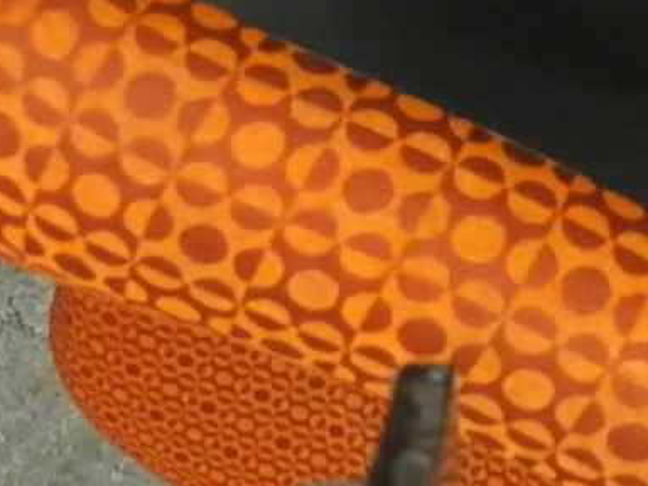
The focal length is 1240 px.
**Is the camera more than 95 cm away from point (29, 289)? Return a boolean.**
True

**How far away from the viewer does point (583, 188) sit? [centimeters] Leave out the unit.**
31.6

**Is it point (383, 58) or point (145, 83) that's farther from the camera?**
point (383, 58)

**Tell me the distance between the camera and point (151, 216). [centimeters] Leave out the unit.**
32.9

